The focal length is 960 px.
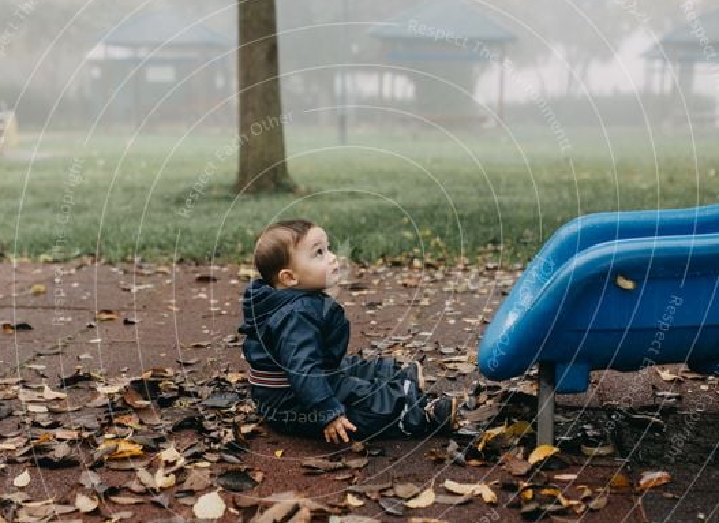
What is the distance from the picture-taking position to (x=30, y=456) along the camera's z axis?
3.32 metres

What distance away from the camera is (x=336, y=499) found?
295 centimetres

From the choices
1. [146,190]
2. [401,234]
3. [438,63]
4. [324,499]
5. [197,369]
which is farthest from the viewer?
[438,63]

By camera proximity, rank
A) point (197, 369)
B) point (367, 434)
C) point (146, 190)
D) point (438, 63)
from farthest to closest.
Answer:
1. point (438, 63)
2. point (146, 190)
3. point (197, 369)
4. point (367, 434)

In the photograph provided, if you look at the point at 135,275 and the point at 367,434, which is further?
the point at 135,275

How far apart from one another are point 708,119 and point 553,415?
124 feet

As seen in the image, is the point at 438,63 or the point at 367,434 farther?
the point at 438,63

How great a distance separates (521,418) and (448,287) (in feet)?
9.06

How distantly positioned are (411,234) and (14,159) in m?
11.8

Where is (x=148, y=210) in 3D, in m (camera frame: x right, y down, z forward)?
(-2.24, -0.53, 10.18)

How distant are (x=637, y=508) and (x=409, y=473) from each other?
0.73 m

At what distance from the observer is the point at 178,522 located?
9.04 feet

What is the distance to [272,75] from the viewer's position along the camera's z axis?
10.5 meters

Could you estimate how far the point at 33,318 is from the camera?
216 inches

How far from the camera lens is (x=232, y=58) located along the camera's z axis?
42.1 meters

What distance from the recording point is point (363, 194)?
11795mm

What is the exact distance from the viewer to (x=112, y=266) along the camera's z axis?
7264 mm

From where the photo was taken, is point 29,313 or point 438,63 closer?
point 29,313

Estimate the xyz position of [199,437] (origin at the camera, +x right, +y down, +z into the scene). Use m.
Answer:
(-0.59, 0.65, 3.50)

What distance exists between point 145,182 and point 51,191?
4.28 ft

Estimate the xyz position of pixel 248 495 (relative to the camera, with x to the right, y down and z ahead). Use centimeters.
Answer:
(-35, 74, 300)

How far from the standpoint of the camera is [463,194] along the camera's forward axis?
1156 cm

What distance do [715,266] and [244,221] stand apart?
6.35m
